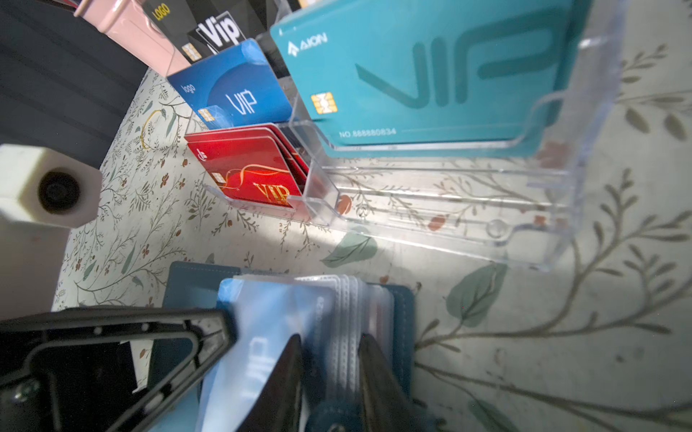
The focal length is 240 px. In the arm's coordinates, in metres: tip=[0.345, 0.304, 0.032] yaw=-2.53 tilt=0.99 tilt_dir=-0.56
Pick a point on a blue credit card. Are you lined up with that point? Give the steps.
Blue credit card: pixel (407, 71)
Going straight down, the gripper lands at: (330, 349)
Gap right in the picture ≈ 0.048 m
Gap up in the picture ≈ 0.079 m
Picture right, in the arm's axes = (cos(yaw), sin(yaw)) = (cos(-2.53), sin(-2.53)) = (-0.819, -0.574)
Picture up, in the arm's axes = (-sin(yaw), cos(yaw)) = (0.574, -0.819)
Move = gap right × picture right + gap up × picture up = 0.048 × (-0.819, -0.574) + 0.079 × (0.574, -0.819) = (0.006, -0.092) m
New position = tip + move = (0.345, 0.304) + (0.006, -0.092) = (0.351, 0.212) m
Length of the move = √(0.006² + (-0.092)²) = 0.092 m
Lined up (within 0.02 m)? 0.092 ≥ 0.02, so no
